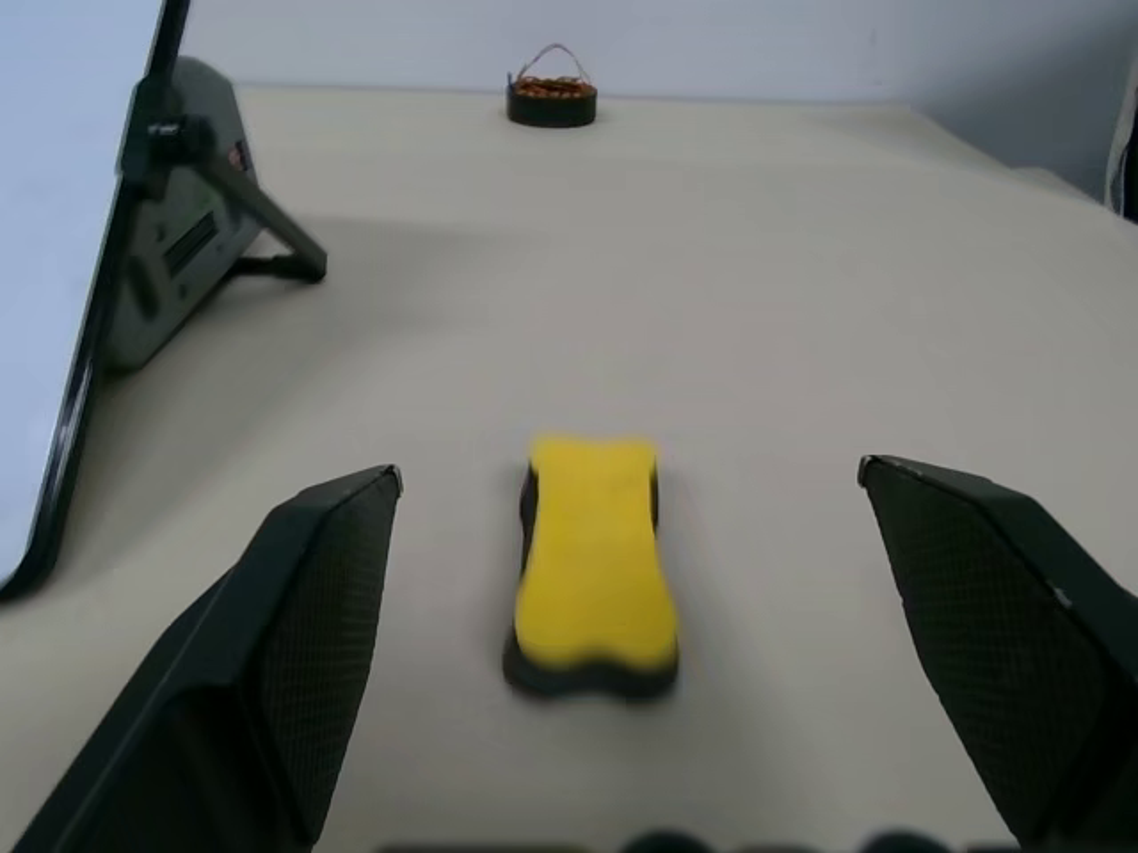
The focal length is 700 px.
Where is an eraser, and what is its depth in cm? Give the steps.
Position in the image: (596, 560)
Endpoints: (521, 566), (662, 569)
Size in the image = √((662 - 521)² + (569 - 566)²) = 141 px
Real size ≈ 3.3 cm
Distance from the camera = focal length · real size / size in the image = 700 · 3.3 / 141 = 16.4 cm
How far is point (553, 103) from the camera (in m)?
0.561
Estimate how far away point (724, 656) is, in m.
0.158
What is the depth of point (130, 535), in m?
0.181
